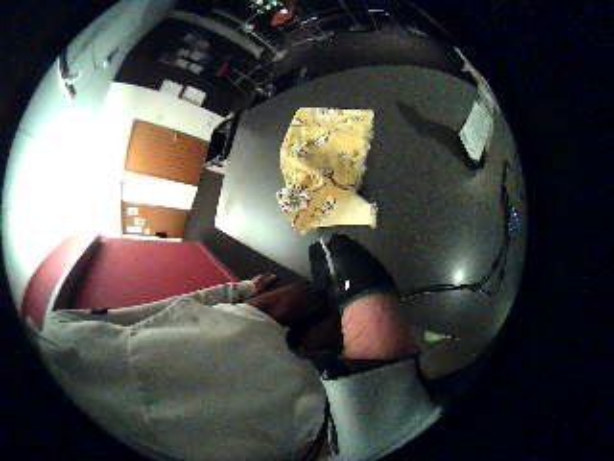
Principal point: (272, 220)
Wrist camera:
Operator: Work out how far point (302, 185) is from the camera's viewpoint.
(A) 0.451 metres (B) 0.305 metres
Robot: (B)
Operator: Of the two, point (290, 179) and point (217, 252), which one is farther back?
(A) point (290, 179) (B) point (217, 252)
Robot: (B)
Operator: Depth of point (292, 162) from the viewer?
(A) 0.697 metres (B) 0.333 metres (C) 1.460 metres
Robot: (B)
